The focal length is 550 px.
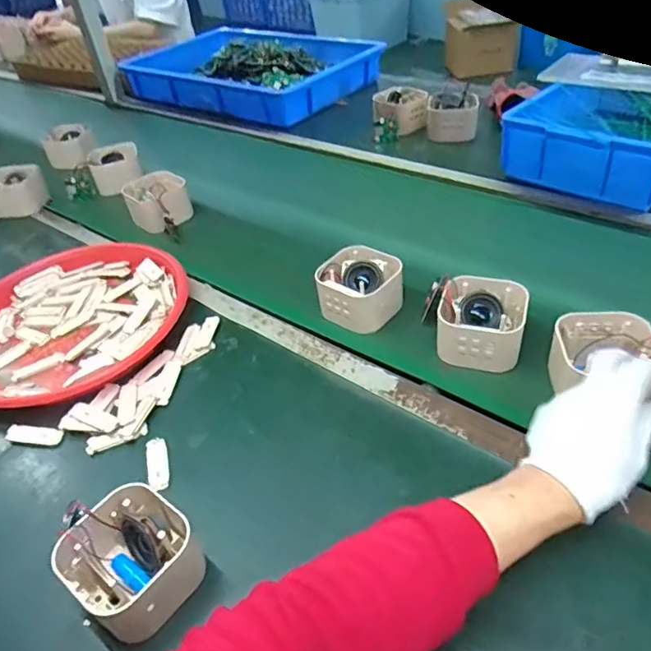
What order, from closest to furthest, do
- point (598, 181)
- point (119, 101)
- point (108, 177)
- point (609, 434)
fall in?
point (609, 434)
point (598, 181)
point (108, 177)
point (119, 101)

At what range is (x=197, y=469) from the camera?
1.738 feet

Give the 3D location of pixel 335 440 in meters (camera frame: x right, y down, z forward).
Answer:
(0.010, 0.110, 0.532)

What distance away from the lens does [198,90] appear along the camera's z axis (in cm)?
127.4

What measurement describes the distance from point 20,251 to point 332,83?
2.364 feet

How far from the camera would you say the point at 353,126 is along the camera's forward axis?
4.218ft

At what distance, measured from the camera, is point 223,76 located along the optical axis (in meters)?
1.273

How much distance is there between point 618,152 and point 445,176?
265 mm

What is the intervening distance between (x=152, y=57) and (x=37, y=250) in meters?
0.770

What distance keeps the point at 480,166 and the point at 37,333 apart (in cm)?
83.6

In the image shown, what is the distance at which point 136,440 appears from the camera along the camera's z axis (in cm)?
57.0

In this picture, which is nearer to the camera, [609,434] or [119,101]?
[609,434]

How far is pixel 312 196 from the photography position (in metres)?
1.354

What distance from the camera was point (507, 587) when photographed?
41.3cm

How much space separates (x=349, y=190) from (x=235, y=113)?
1.039 ft

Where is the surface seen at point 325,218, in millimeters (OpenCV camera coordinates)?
(1, -265, 1371)

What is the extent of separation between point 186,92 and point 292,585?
124.7 centimetres

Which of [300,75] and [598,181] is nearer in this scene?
[598,181]

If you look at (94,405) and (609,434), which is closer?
(609,434)

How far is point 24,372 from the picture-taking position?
657 millimetres

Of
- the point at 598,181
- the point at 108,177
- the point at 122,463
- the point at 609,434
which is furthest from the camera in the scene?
the point at 108,177

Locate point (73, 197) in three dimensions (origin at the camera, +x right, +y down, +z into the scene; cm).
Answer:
(-45.9, -23.3, 101.1)

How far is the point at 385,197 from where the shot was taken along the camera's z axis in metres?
1.342
